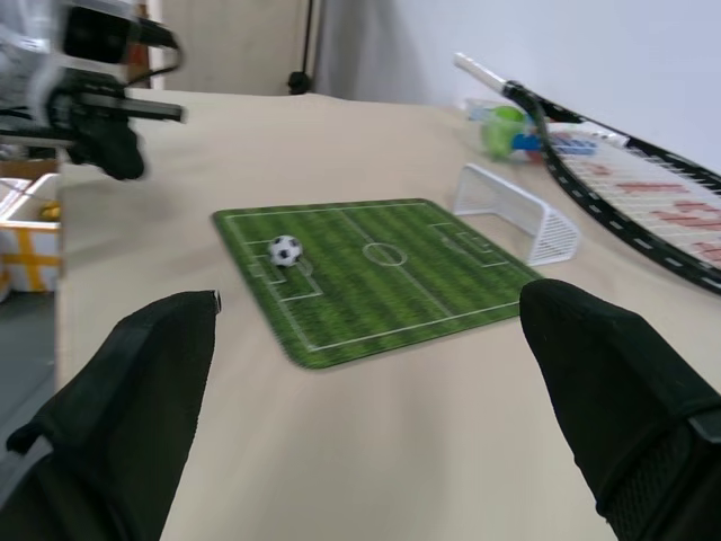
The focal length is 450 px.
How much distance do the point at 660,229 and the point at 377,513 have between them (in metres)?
0.419

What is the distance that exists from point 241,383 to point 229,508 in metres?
0.065

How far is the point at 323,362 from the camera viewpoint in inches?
9.45

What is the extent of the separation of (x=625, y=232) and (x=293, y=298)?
32.8 centimetres

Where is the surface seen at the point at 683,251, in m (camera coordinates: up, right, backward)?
(0.018, 0.293, -0.386)

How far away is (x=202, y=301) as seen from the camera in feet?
0.280

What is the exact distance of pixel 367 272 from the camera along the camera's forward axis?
12.95 inches

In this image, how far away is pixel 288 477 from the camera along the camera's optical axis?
18.1cm

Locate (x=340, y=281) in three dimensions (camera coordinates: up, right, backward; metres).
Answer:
(-0.006, -0.008, -0.313)

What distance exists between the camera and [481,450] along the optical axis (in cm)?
20.8

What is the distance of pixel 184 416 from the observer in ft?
0.267

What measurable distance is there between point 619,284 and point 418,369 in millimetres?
237

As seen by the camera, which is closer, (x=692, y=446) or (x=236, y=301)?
(x=692, y=446)

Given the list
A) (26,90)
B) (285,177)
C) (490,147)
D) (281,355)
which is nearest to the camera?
(281,355)

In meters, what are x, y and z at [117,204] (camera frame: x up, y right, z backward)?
(0.056, -0.192, -0.360)

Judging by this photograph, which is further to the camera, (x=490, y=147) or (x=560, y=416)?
(x=490, y=147)

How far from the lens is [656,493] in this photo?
0.063m

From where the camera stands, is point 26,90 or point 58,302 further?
point 26,90

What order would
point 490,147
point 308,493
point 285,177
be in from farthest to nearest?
1. point 490,147
2. point 285,177
3. point 308,493

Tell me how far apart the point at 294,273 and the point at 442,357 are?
118 mm

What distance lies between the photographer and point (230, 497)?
0.170 metres

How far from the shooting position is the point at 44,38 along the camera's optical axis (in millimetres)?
306

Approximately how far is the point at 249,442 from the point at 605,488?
153 mm
